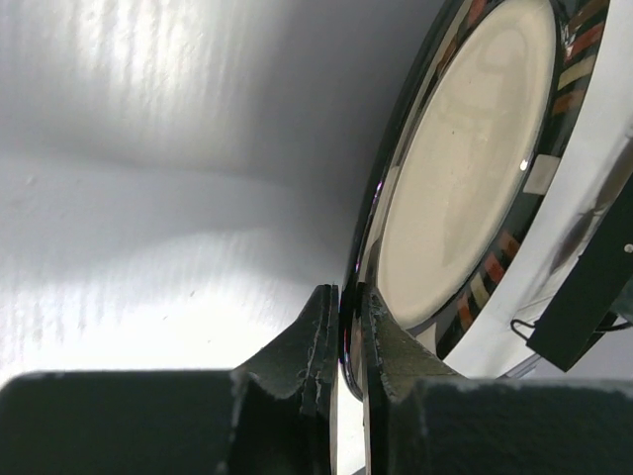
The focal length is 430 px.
Is pixel (322,373) out past 4 centimetres from the camera? Yes.
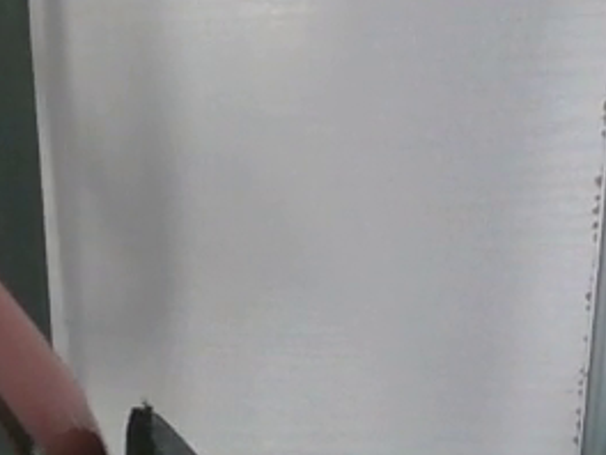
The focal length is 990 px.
Is pixel (418,44) out past 50 centimetres from the camera? No.
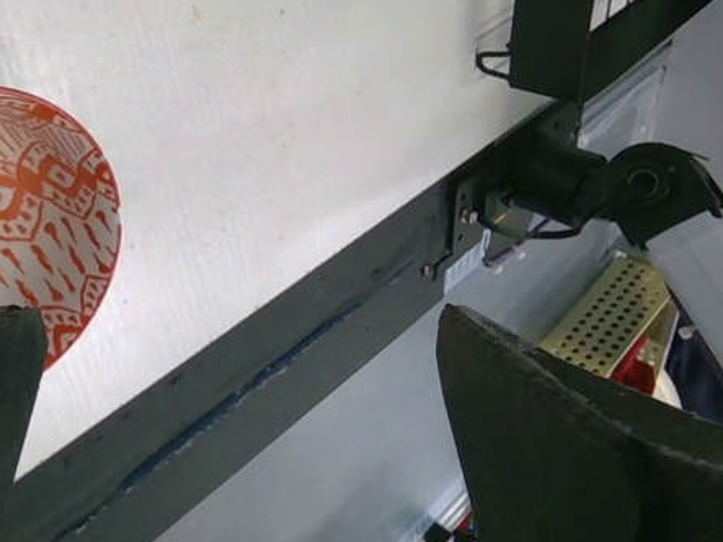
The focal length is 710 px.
Is pixel (720,53) out past 200 centimetres from the camera? No.
